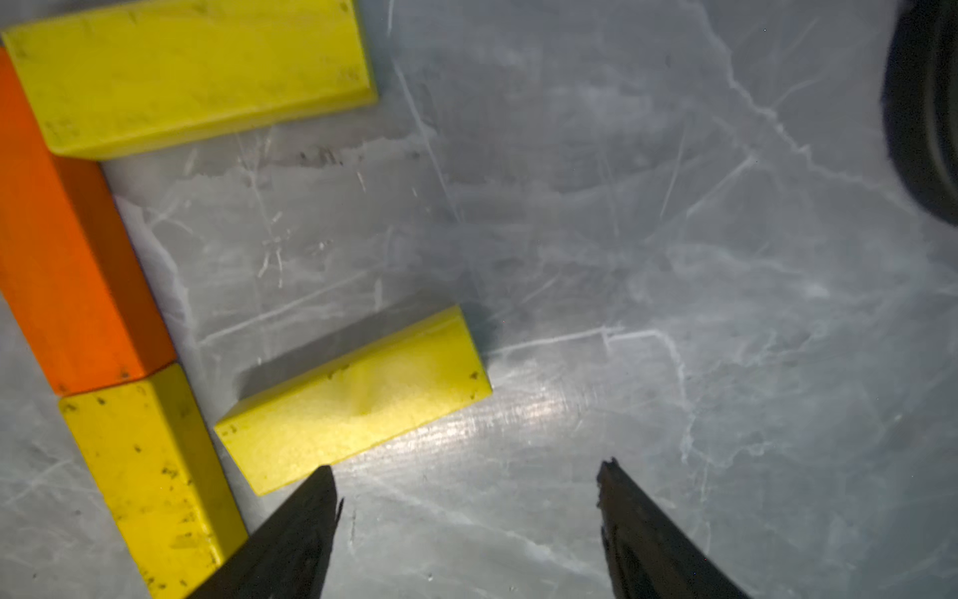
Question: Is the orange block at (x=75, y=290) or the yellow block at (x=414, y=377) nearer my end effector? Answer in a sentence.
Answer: Of the orange block at (x=75, y=290) and the yellow block at (x=414, y=377), the one the claw is nearest to is the yellow block.

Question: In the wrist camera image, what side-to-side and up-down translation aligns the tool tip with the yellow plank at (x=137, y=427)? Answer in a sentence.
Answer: Lining up the fingers on the yellow plank at (x=137, y=427) means moving them 10.9 cm to the left and 0.2 cm up.

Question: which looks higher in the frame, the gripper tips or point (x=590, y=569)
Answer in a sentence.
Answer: In the frame, the gripper tips appear higher than point (x=590, y=569).

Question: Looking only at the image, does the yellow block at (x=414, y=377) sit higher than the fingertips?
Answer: Yes.

